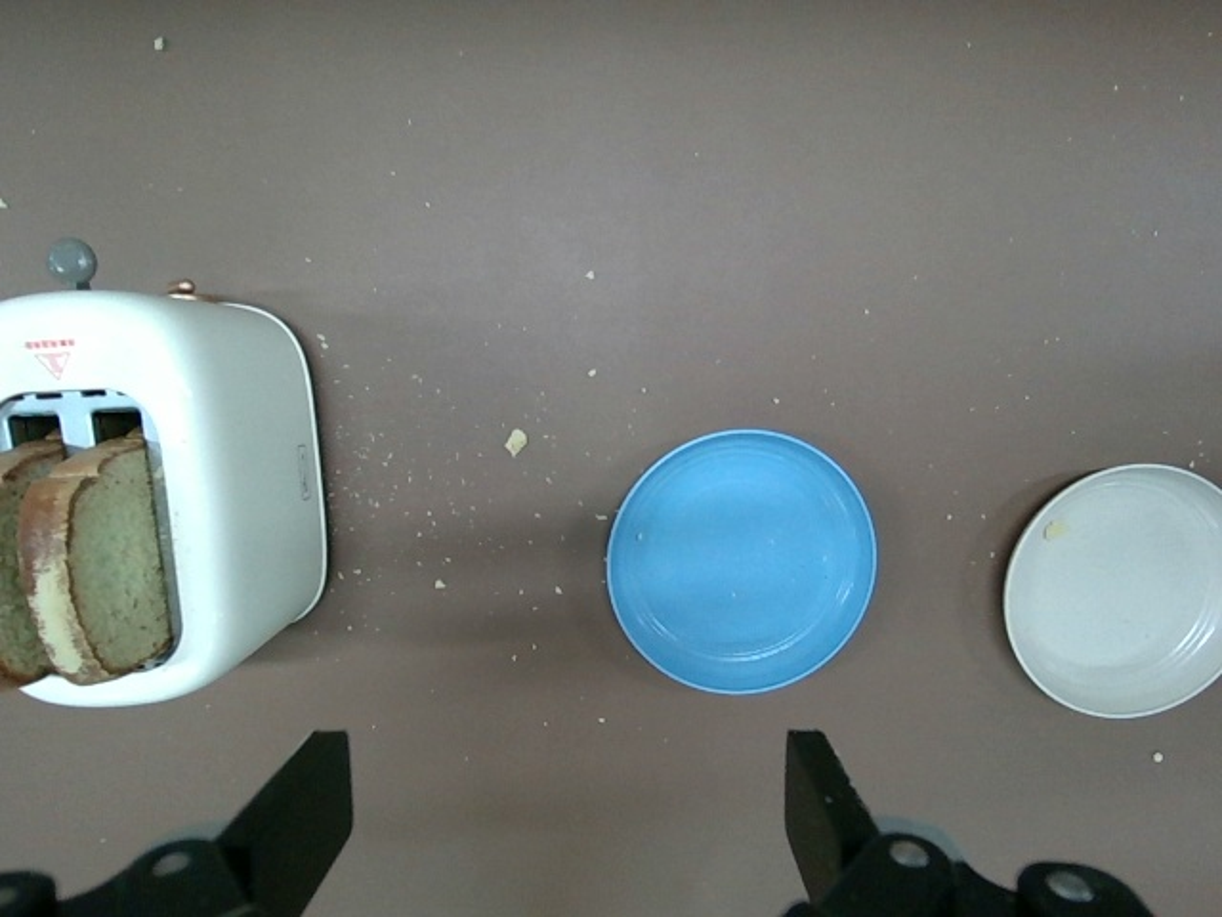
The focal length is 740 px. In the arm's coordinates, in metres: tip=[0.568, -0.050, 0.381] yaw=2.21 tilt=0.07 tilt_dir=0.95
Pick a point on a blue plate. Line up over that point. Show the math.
Blue plate: pixel (741, 560)
Going straight down, the gripper lands at: (591, 469)
Error right in the picture: about 0.111 m
Error up in the picture: about -0.072 m
Picture right, in the arm's axes = (cos(yaw), sin(yaw)) = (cos(2.21), sin(2.21)) = (-0.597, 0.803)
Picture up, in the arm's axes = (-sin(yaw), cos(yaw)) = (-0.803, -0.597)
Move = error right * picture right + error up * picture up = 0.111 * (-0.597, 0.803) + (-0.072) * (-0.803, -0.597) = (-0.008, 0.132) m
Target = tip + move = (0.568, -0.050) + (-0.008, 0.132) = (0.560, 0.082) m
Length of the move = sqrt((-0.008)^2 + 0.132^2) = 0.132 m
Lined up before the move (within 0.02 m)? 0.132 >= 0.02, so no
